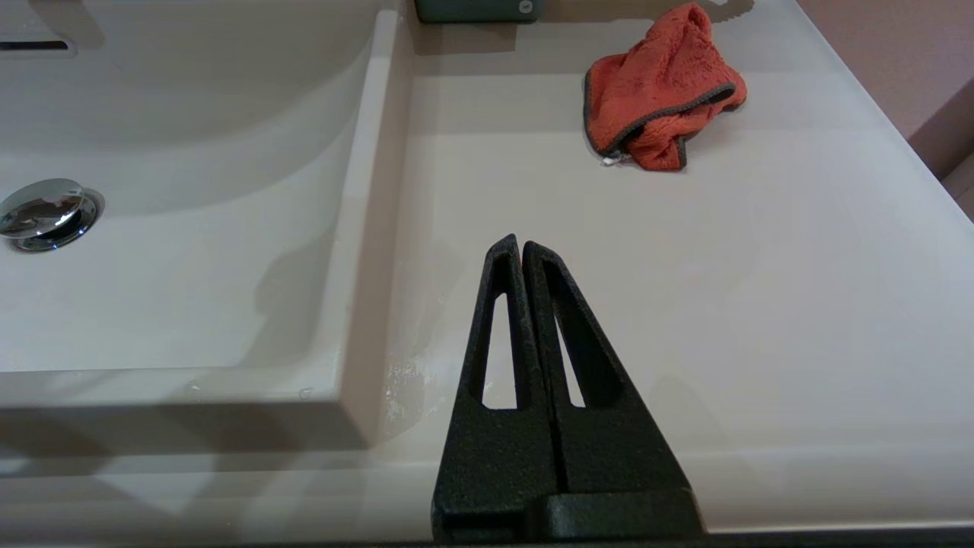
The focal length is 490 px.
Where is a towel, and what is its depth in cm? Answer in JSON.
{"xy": [660, 87], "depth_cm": 33.5}
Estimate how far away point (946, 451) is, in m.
0.230
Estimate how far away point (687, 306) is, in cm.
27.8
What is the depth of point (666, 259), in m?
0.297
